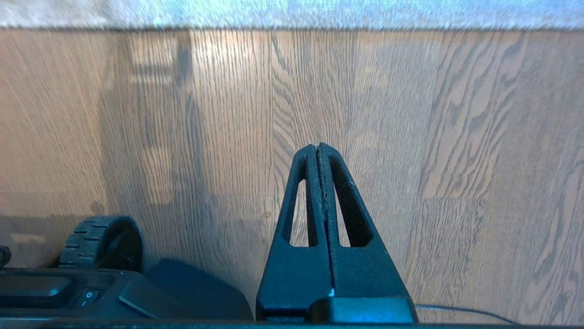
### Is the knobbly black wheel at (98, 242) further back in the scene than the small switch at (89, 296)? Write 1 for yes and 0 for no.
1

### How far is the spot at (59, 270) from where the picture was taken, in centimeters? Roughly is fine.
about 37 centimeters

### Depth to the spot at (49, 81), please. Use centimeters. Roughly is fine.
about 46 centimeters

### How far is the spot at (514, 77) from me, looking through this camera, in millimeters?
about 440 millimeters

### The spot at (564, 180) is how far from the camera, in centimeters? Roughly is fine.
about 49 centimeters

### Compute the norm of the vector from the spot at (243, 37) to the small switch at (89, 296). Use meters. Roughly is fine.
about 0.39 meters

